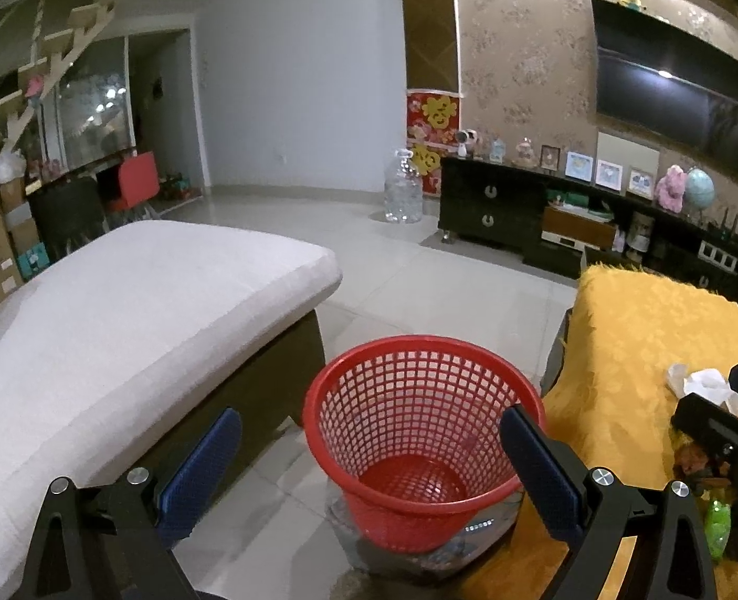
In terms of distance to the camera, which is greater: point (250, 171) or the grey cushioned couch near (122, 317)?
Point (250, 171) is farther.

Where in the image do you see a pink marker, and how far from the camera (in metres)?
This image doesn't seem to have a pink marker in it.

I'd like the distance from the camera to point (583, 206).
It's roughly 1.20 m from the lens.

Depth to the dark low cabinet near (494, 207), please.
Roughly 1.36 m.

